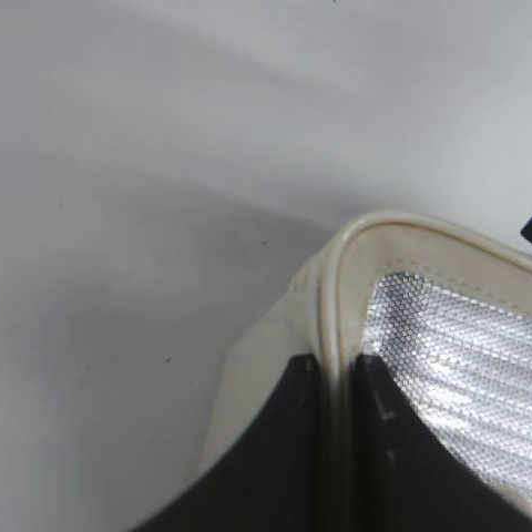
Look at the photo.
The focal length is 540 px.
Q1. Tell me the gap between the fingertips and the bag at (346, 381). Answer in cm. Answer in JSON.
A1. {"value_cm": 1.1}

